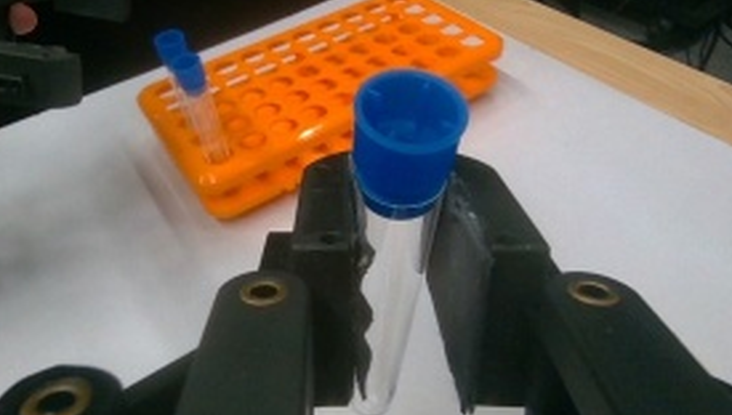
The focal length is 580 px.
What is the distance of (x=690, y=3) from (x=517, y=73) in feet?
4.157

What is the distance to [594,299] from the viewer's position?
2.73 inches

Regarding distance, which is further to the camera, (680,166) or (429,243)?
(680,166)

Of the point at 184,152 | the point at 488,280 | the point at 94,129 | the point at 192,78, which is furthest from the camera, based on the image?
the point at 94,129

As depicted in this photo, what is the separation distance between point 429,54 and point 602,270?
0.601 ft

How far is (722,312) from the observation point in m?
0.306

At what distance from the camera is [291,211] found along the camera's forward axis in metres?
0.373

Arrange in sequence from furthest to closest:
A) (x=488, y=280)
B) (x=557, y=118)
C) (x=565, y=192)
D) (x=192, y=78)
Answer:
(x=557, y=118) → (x=565, y=192) → (x=192, y=78) → (x=488, y=280)

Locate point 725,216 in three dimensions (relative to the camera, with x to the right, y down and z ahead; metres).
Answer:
(0.210, 0.005, 0.349)

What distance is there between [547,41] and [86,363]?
1.483ft

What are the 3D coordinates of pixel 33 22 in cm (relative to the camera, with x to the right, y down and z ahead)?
(-17.6, -9.8, 29.0)

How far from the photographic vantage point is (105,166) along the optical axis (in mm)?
417

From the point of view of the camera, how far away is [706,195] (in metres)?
0.362

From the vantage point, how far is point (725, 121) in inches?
17.27

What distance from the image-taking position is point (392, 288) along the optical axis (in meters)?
0.092

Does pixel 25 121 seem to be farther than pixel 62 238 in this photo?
Yes

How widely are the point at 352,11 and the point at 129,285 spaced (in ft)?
0.891

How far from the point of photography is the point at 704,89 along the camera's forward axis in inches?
18.39

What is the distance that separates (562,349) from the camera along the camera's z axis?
6.4cm

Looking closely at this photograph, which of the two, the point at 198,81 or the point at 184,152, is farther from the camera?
the point at 184,152

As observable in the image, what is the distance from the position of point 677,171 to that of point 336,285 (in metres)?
0.365

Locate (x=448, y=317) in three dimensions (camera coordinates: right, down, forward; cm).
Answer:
(1.2, 1.7, 8.9)

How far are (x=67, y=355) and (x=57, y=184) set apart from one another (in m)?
0.150
